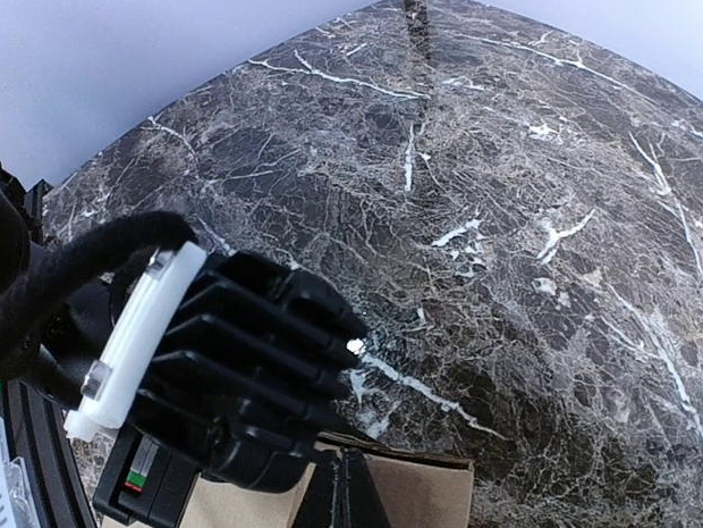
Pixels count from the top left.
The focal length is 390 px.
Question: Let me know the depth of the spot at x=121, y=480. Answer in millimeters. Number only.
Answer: 90

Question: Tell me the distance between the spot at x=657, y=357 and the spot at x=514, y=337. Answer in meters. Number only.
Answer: 0.097

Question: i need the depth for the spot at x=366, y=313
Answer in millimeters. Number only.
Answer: 237

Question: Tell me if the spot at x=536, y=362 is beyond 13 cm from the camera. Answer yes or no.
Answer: yes

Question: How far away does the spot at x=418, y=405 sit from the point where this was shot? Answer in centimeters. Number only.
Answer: 19.9

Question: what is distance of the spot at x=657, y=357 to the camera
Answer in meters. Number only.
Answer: 0.182

